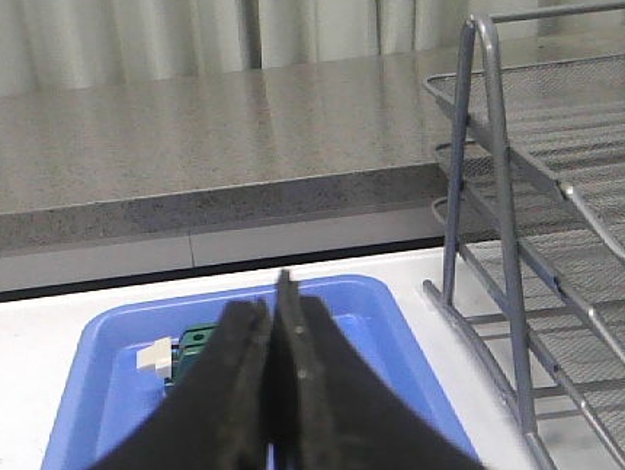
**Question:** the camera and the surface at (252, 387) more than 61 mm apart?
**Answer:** yes

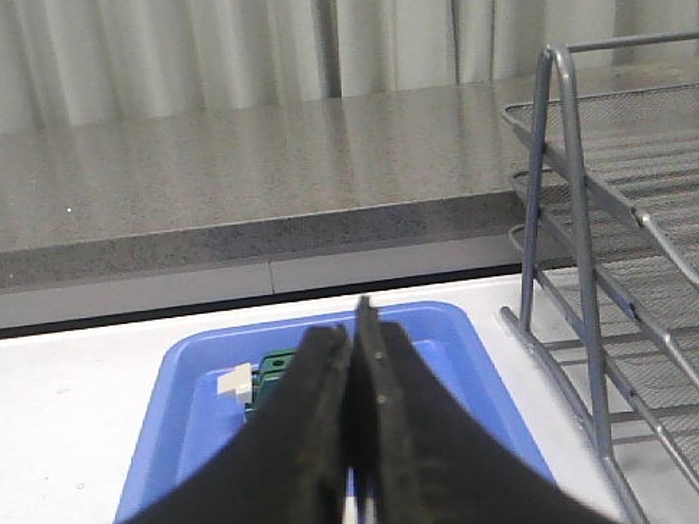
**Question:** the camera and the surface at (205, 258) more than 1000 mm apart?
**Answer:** no

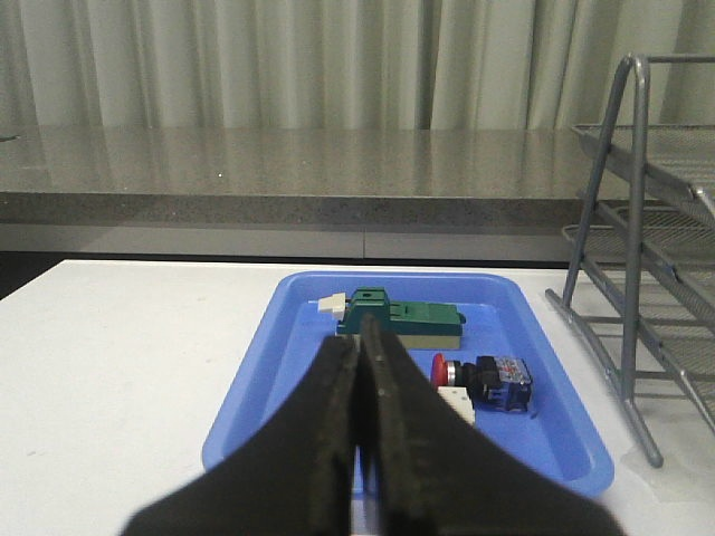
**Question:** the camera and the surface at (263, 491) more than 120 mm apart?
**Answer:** no

